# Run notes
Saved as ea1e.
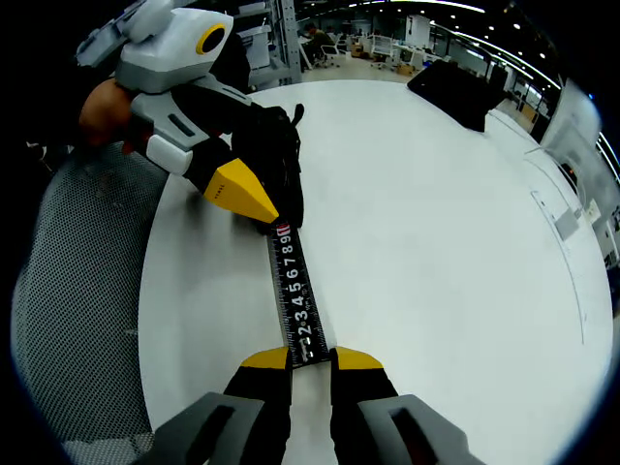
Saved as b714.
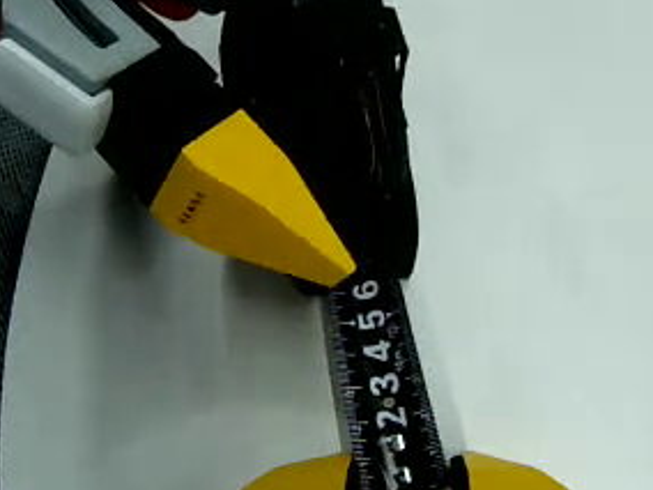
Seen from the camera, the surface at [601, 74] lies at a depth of 185 millimeters.
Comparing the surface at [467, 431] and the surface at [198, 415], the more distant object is the surface at [198, 415].
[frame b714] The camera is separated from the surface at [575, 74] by 188 millimeters.
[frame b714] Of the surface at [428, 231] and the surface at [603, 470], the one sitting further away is the surface at [428, 231].
